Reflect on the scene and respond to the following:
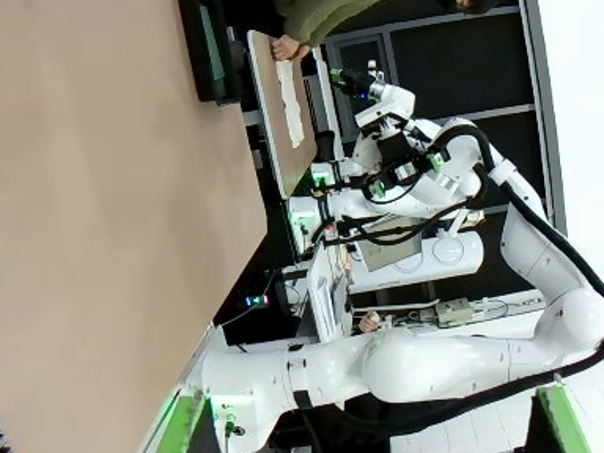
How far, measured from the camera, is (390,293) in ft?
17.700

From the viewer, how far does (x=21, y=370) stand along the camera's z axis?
330 millimetres

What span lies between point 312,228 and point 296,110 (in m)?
0.668

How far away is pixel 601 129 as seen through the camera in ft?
13.900

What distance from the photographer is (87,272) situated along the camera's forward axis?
0.441m

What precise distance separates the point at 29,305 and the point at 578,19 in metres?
4.704

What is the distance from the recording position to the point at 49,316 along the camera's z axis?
0.377 meters

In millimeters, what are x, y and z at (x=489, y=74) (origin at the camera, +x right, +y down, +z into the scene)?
(1568, -1305, 4537)

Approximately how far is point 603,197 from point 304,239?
3.404 meters

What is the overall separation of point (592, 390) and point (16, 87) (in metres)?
4.092

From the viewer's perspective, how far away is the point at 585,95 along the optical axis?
4.173 m

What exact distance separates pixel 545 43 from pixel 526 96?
563 millimetres

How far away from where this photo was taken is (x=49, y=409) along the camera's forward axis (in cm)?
35.0

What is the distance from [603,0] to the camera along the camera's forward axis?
13.073ft

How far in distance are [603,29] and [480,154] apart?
408.0cm

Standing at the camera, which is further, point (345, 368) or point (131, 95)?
point (345, 368)

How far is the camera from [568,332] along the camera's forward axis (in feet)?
2.638

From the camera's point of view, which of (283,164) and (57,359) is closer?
(57,359)

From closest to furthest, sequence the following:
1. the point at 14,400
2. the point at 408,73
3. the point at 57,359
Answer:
the point at 14,400
the point at 57,359
the point at 408,73

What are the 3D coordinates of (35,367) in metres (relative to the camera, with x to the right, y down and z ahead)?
(-0.181, 0.091, 0.346)

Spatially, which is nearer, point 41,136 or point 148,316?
point 41,136

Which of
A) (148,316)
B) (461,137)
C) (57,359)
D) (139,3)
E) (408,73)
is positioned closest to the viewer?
(57,359)

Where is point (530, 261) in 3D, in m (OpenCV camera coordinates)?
(0.365, 0.056, 0.860)
